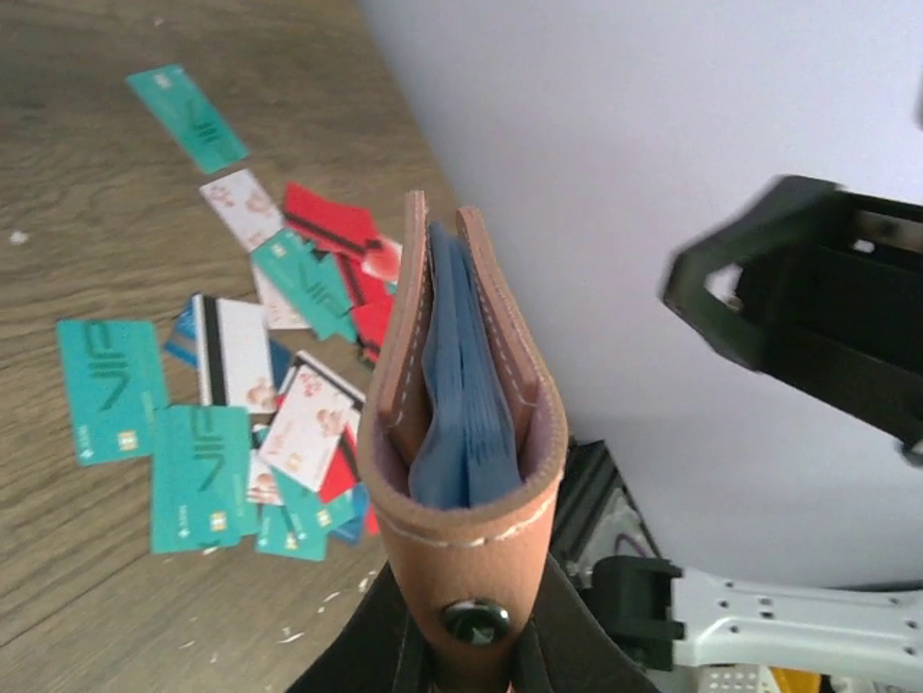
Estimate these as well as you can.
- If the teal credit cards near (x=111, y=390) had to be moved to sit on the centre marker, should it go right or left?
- right
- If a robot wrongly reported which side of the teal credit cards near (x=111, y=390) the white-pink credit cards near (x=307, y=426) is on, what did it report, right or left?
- left
